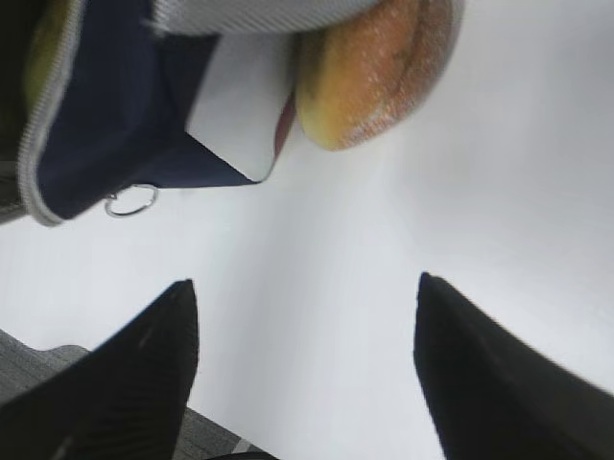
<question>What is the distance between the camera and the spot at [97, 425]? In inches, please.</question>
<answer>2.6in</answer>
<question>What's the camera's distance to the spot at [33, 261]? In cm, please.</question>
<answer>39.4cm</answer>
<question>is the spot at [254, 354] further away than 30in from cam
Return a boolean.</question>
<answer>false</answer>
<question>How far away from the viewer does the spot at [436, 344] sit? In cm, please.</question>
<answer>10.2cm</answer>
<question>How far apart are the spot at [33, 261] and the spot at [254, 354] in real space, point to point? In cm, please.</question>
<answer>22.6cm</answer>
